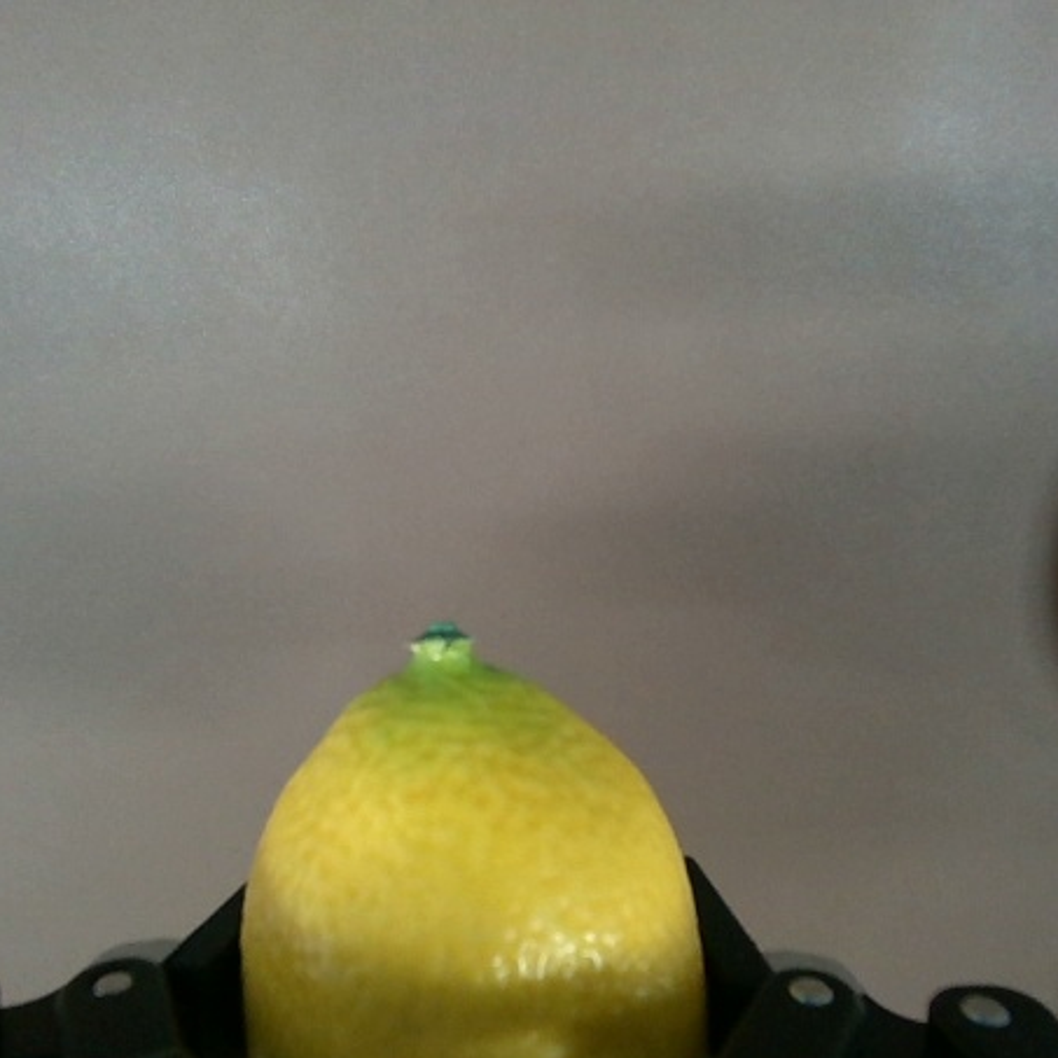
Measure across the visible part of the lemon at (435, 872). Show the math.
Real size ~ 5.6 cm
Endpoints: (251, 872), (685, 872)
Apparent size = 685 - 251 = 434 px
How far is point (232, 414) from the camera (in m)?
0.298
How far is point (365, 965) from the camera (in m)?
0.100
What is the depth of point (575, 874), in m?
0.105
